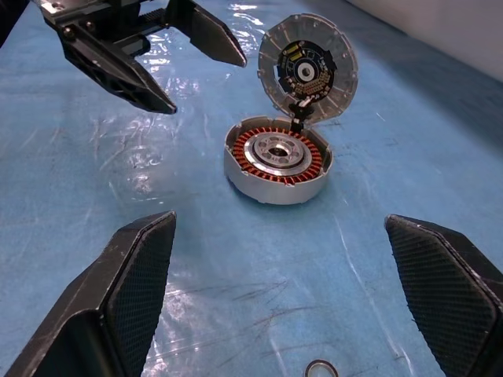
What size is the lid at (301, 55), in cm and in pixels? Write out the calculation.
Physical span ≈ 8.7 cm
Edge pixels: (284, 20), (332, 116)
Span in the image = sqrt((332 - 284)^2 + (116 - 20)^2) = 107 px
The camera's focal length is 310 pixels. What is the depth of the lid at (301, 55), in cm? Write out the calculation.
Distance from the camera = focal length * physical span / span in the image = 310 * 8.7 / 107 = 25.2 cm
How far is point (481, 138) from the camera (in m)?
0.378
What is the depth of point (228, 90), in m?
0.402
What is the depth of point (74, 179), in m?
0.270
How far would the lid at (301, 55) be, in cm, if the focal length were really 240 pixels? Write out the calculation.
Distance from the camera = focal length * physical span / span in the image = 240 * 8.7 / 107 = 19.5 cm
